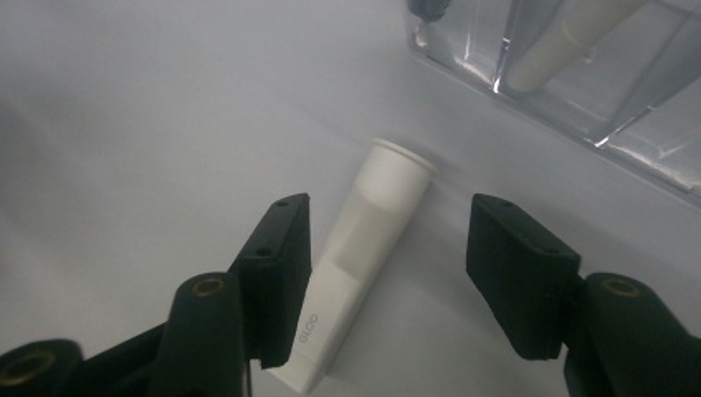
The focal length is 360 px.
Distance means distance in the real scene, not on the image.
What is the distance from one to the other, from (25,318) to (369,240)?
189 mm

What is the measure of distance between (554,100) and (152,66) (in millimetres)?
191

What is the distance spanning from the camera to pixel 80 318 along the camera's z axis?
0.569ft

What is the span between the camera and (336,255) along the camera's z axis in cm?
12.3

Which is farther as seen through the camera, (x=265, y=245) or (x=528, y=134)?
(x=528, y=134)

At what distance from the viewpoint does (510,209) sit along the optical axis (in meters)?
0.089

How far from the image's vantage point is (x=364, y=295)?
13.0cm

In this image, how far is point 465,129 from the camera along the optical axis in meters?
0.141

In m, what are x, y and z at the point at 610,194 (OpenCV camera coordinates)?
(0.091, -0.001, 0.124)

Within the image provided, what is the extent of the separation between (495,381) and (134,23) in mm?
243

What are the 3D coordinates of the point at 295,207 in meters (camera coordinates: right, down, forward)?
(-0.014, 0.002, 0.092)

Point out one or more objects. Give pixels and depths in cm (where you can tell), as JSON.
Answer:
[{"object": "white stick", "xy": [569, 37]}, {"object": "tube", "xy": [364, 240], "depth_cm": 12.1}]

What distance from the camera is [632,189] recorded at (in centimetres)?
12.3

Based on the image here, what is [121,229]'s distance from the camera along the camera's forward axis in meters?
0.176

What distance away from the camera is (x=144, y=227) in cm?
17.2

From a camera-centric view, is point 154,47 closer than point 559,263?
No

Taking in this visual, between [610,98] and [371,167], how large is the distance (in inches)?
3.58

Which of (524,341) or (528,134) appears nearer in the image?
(524,341)
